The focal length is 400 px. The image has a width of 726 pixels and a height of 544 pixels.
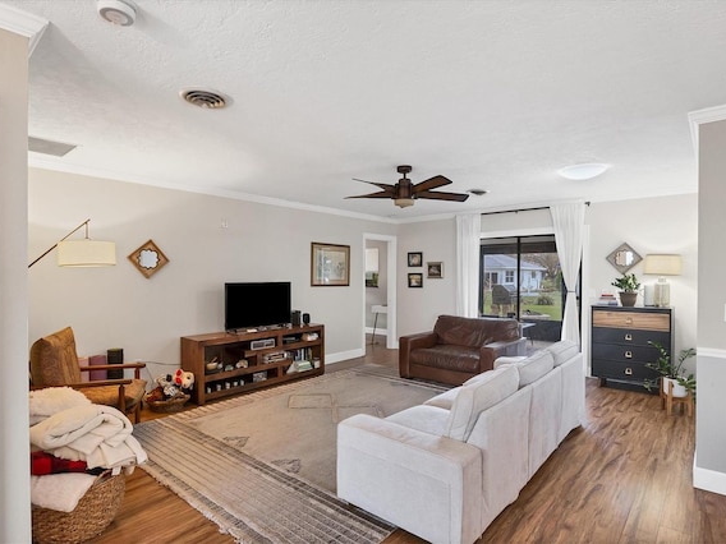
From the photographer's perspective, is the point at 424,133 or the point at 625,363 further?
the point at 625,363

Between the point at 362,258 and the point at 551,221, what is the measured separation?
3165 millimetres

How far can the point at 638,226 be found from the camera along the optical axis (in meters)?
5.33

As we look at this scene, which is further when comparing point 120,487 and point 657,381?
point 657,381

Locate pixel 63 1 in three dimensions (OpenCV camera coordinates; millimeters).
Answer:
(-1203, -1086, 1643)

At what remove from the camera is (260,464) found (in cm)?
306

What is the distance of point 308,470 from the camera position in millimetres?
2956

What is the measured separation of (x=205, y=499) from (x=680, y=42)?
3637 mm

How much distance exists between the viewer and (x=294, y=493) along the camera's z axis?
265cm

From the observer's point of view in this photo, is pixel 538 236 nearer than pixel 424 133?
No

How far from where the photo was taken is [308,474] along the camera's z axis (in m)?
2.90

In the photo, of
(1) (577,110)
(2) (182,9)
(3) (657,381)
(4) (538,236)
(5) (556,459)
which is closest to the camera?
(2) (182,9)

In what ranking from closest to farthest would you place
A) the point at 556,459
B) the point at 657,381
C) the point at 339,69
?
the point at 339,69, the point at 556,459, the point at 657,381

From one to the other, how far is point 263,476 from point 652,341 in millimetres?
4655

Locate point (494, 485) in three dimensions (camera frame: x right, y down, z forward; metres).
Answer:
(0.73, 1.19, 2.22)

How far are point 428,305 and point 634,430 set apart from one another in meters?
4.12

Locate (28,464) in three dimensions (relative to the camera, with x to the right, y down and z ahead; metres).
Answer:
(-1.42, 0.82, 1.75)

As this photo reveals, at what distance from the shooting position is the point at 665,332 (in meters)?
4.72

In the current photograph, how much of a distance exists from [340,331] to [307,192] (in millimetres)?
2611

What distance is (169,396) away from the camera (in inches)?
170

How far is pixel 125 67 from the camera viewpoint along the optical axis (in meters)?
2.16

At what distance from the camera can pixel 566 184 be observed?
15.8 ft

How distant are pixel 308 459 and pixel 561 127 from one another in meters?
3.17
